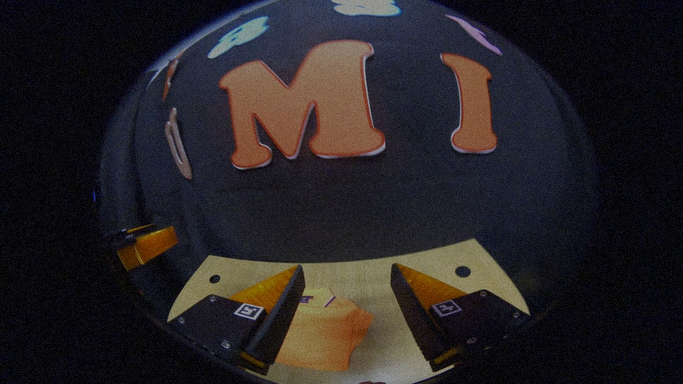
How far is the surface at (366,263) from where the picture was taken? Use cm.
Around 51.4 centimetres
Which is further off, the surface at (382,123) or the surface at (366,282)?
The surface at (366,282)
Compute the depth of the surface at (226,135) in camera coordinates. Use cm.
Around 31.4 centimetres
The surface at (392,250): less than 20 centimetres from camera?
No
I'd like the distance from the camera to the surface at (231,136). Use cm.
Around 31.6 centimetres
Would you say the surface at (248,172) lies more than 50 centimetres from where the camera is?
No
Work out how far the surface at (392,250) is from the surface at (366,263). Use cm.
Around 9.4 centimetres
